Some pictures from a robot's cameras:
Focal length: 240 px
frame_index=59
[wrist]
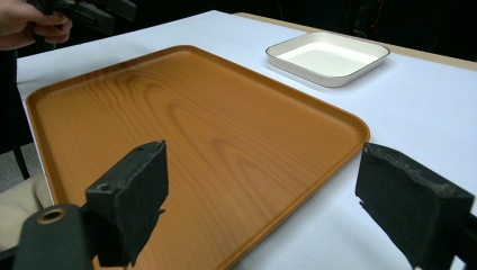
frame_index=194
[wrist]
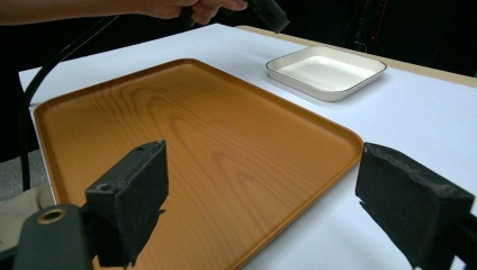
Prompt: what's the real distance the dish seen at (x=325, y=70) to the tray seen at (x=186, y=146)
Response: around 11 inches

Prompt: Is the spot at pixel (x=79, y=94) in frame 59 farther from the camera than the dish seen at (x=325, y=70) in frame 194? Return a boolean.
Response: false

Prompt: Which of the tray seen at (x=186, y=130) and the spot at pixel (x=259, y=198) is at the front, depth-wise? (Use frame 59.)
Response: the spot at pixel (x=259, y=198)

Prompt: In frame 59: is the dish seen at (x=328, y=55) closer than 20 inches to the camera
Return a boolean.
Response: true

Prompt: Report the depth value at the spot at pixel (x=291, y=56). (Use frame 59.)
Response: around 16 inches

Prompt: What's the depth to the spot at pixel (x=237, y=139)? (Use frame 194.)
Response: around 11 inches

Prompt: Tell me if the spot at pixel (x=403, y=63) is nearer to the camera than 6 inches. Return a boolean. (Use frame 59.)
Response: false

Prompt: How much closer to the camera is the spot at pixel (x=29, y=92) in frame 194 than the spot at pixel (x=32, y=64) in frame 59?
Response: 3 inches

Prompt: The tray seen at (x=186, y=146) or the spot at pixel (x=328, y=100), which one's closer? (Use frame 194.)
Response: the tray seen at (x=186, y=146)

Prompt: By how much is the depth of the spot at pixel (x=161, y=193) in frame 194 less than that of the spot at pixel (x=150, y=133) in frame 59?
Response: 7 inches

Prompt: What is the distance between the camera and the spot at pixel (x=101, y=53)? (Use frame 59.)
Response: around 19 inches

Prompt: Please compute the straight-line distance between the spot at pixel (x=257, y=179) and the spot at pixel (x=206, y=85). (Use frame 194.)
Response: around 8 inches

